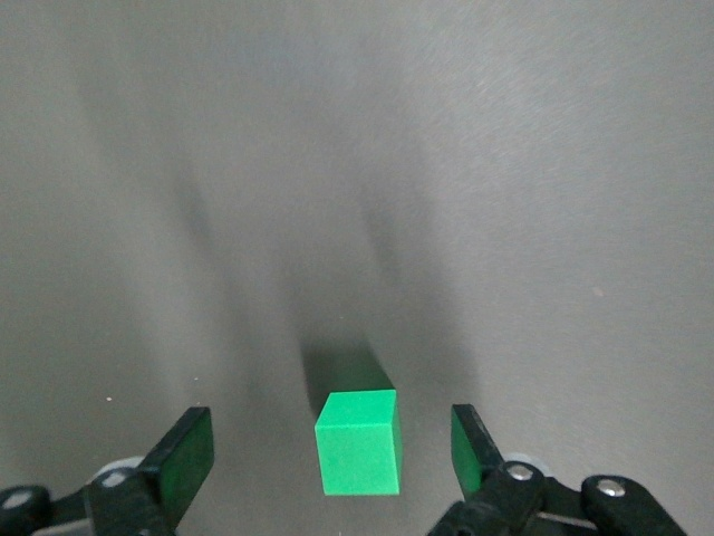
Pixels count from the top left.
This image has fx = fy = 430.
In the gripper frame, the vertical correction needed to align with the green cube located at x=358, y=442 is 2cm down.
Lining my fingers up with the green cube located at x=358, y=442 takes a sideways move of 1cm to the right.
Looking down the gripper's axis, the fingertips are behind the green cube located at x=358, y=442 by 3cm.
